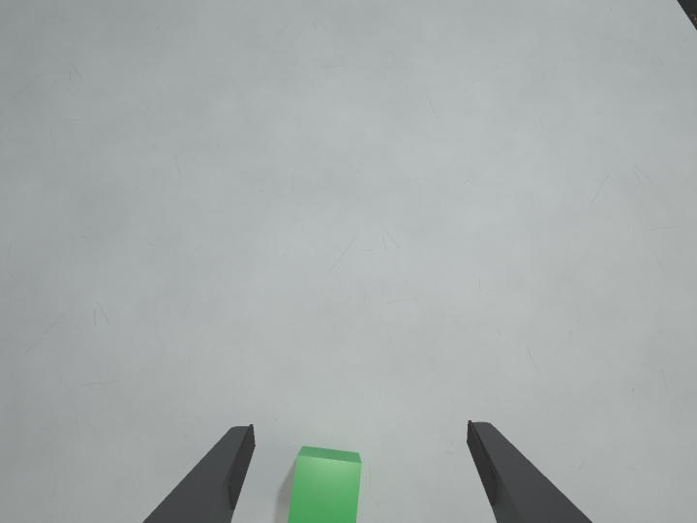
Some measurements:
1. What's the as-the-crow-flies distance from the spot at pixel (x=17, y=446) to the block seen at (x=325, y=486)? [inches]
About 6 in, straight-line.
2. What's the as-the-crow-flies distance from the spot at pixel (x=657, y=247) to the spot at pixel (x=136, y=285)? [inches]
About 12 in, straight-line.
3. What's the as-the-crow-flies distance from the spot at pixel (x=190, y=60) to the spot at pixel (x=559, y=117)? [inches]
About 10 in, straight-line.
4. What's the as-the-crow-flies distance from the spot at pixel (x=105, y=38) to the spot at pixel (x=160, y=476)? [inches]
About 11 in, straight-line.
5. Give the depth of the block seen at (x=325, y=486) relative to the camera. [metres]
The camera is 0.18 m from the block seen at (x=325, y=486).
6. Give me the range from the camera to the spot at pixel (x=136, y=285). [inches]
9 in or so.
